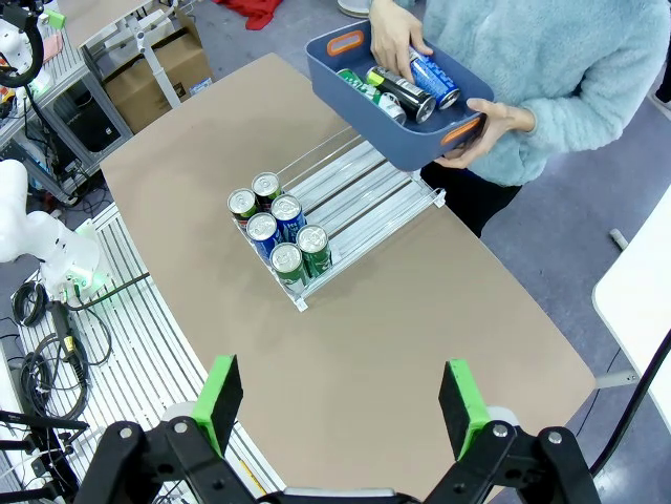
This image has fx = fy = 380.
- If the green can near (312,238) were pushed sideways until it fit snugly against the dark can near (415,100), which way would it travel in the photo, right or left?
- right
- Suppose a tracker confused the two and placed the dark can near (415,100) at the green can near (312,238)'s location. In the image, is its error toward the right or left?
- left
